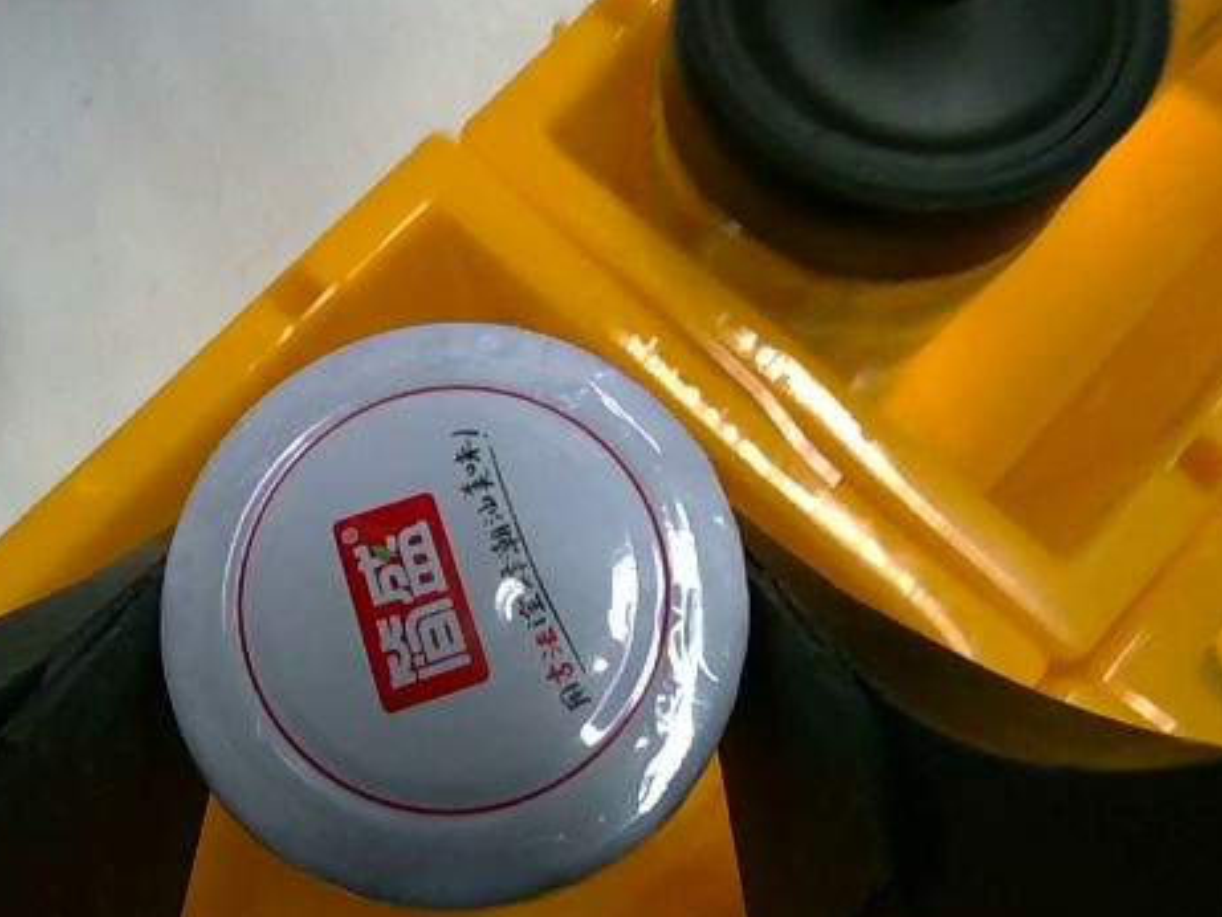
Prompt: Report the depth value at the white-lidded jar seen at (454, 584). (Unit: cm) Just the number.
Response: 10.1

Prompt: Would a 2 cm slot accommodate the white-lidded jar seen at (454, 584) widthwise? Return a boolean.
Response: False

